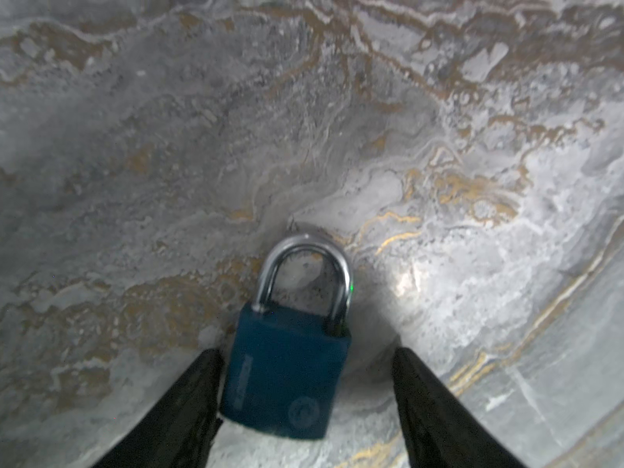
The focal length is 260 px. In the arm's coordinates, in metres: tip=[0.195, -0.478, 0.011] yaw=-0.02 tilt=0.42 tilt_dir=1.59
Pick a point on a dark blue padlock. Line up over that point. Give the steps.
Dark blue padlock: at (290, 348)
Spot straight below the gripper: (306, 370)
Offset right in the picture ≈ -0.004 m
Offset up in the picture ≈ 0.013 m
Picture right, in the arm's axes = (cos(yaw), sin(yaw)) = (cos(-0.02), sin(-0.02)) = (1.000, -0.020)
Picture up, in the arm's axes = (-sin(yaw), cos(yaw)) = (0.020, 1.000)
Move = offset right × picture right + offset up × picture up = -0.004 × (1.000, -0.020) + 0.013 × (0.020, 1.000) = (-0.004, 0.013) m
New position = tip + move = (0.195, -0.478) + (-0.004, 0.013) = (0.191, -0.465) m
Length of the move = √((-0.004)² + 0.013²) = 0.014 m
Lined up before the move (within 0.02 m)? 0.014 < 0.02, so yes
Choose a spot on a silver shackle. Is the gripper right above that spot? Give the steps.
Silver shackle: at (298, 242)
Spot straight below the gripper: (306, 370)
Offset right in the picture ≈ -0.003 m
Offset up in the picture ≈ 0.043 m
Picture right, in the arm's axes = (cos(yaw), sin(yaw)) = (cos(-0.02), sin(-0.02)) = (1.000, -0.020)
Picture up, in the arm's axes = (-sin(yaw), cos(yaw)) = (0.020, 1.000)
Move = offset right × picture right + offset up × picture up = -0.003 × (1.000, -0.020) + 0.043 × (0.020, 1.000) = (-0.002, 0.043) m
New position = tip + move = (0.195, -0.478) + (-0.002, 0.043) = (0.193, -0.435) m
Length of the move = √((-0.002)² + 0.043²) = 0.043 m
Lined up (within 0.02 m)? 0.043 ≥ 0.02, so no
